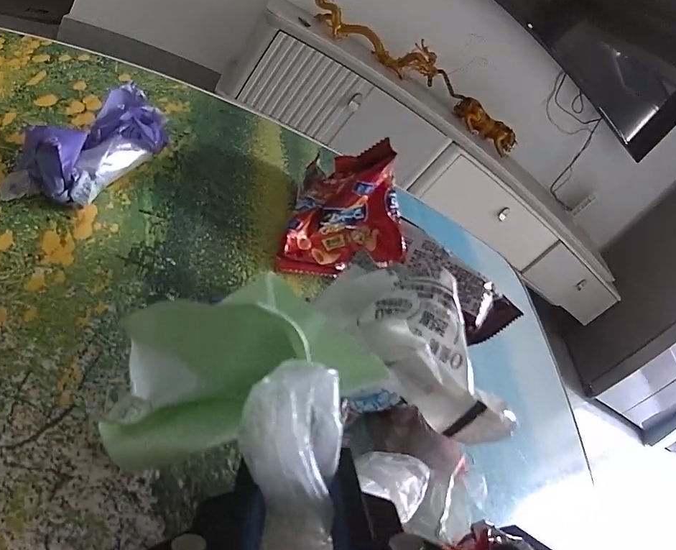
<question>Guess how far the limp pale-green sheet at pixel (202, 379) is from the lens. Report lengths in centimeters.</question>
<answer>11.0 cm</answer>
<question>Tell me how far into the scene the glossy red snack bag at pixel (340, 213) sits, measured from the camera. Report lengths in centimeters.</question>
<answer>23.1 cm</answer>
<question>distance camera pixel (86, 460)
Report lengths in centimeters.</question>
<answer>10.8 cm</answer>
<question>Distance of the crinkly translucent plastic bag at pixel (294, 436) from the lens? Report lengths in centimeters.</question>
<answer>9.7 cm</answer>
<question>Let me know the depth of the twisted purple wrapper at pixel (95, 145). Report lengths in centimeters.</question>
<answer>16.0 cm</answer>
